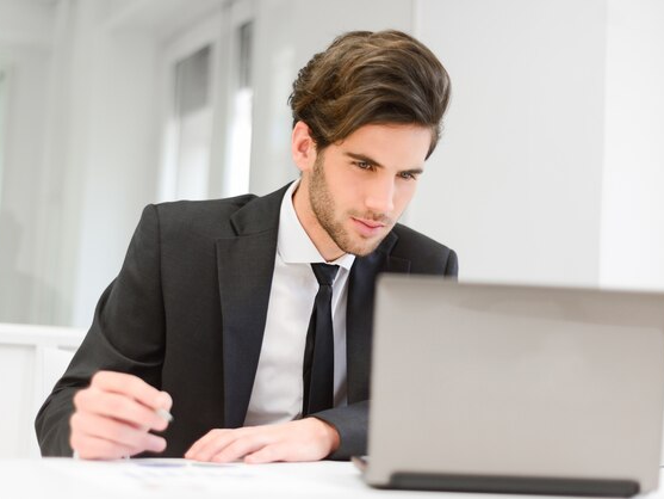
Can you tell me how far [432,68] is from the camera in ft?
5.40

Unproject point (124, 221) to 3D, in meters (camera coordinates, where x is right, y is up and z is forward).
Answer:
(-0.88, 0.12, 4.19)

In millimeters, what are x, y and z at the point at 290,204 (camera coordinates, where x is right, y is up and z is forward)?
(-74, 79, 1748)

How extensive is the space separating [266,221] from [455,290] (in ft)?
2.76

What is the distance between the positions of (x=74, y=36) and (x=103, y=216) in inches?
29.4

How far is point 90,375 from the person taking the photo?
1489 millimetres

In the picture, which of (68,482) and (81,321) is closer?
(68,482)

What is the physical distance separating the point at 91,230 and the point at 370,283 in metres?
2.69

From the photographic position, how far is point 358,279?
1669mm

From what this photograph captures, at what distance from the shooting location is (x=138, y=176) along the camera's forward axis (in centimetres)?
423

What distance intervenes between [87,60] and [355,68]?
273 centimetres

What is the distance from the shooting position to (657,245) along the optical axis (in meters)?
2.72

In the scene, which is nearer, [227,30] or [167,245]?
[167,245]

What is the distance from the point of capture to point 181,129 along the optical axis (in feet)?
14.0

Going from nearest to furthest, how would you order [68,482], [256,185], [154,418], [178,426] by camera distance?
1. [68,482]
2. [154,418]
3. [178,426]
4. [256,185]

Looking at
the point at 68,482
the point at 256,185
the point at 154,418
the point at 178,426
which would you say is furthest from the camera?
the point at 256,185

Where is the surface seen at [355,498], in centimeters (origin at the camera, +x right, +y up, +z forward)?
(2, -21, 84)

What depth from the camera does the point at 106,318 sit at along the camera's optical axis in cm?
160

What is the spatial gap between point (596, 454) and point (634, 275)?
5.99 ft

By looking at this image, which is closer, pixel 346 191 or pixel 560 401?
pixel 560 401

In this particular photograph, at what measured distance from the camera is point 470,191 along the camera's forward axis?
289cm

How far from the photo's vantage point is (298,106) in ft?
5.92

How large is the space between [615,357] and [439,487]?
0.20 metres
